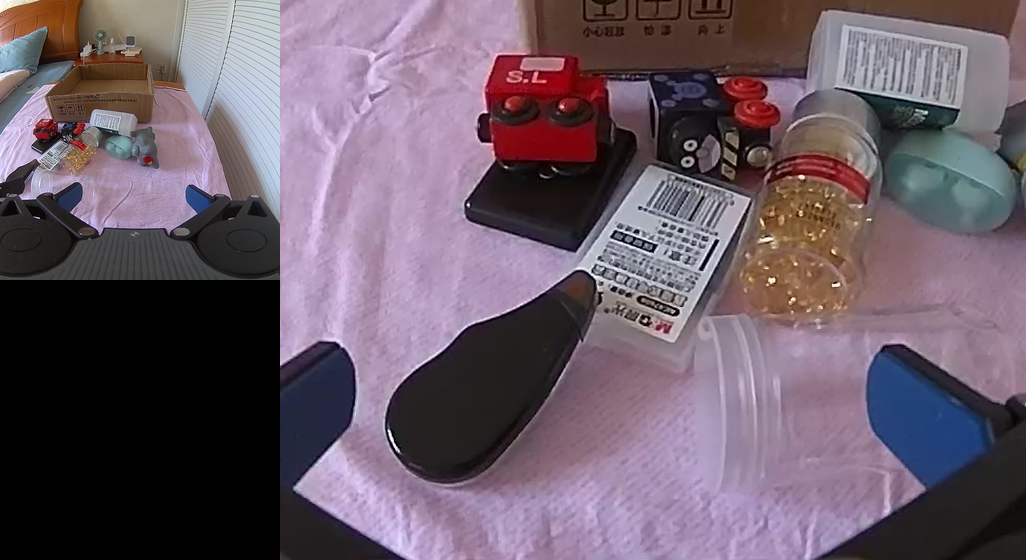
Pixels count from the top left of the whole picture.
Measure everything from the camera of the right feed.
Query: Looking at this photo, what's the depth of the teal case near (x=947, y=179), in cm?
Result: 30.4 cm.
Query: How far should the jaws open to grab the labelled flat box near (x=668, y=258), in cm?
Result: 5.0 cm.
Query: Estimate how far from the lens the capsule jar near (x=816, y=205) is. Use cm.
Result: 25.6 cm.
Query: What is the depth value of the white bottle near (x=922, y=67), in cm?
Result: 30.4 cm.
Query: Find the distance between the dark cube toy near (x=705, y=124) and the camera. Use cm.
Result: 31.5 cm.
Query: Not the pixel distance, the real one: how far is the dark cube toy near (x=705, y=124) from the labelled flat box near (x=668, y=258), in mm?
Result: 61 mm.
